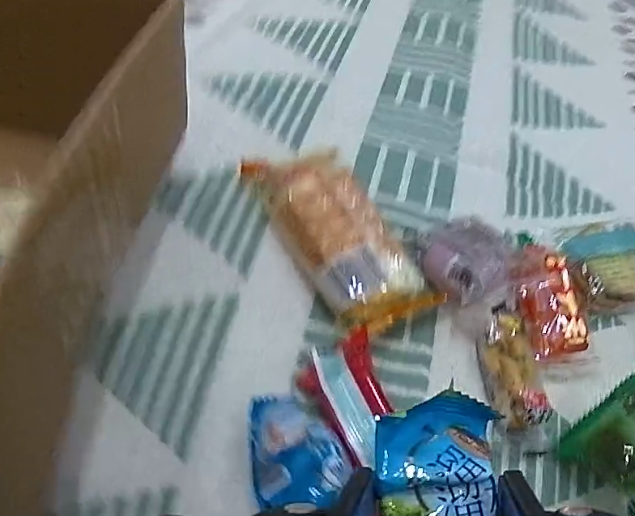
Point (x=154, y=383) is at a depth of 8.5 inches.
Point (x=321, y=468) is at a depth of 7.1 inches.
Point (x=621, y=151) is at a depth of 13.9 inches.
Point (x=41, y=11) is at a depth of 8.7 inches.
Point (x=172, y=185) is at a depth of 10.9 inches.
Point (x=544, y=229) is at a depth of 11.8 inches.
In camera coordinates, point (x=219, y=513) has a depth of 7.6 inches.
